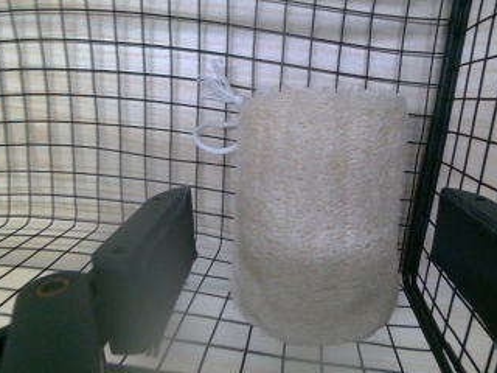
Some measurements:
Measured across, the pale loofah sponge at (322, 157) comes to 0.052 m.
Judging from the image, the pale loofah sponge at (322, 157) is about 0.078 m long.
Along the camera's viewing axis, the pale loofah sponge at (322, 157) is 0.097 m out.
